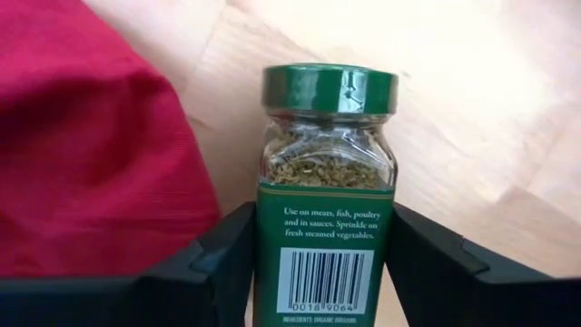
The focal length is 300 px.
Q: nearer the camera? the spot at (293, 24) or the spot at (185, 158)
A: the spot at (185, 158)
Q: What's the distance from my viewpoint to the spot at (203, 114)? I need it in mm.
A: 132 mm
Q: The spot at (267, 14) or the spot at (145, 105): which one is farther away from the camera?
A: the spot at (267, 14)
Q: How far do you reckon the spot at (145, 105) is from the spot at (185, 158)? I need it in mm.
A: 21 mm
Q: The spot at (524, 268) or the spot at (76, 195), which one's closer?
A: the spot at (524, 268)
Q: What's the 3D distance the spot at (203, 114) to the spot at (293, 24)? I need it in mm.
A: 57 mm
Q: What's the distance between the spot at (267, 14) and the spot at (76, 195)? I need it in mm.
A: 101 mm
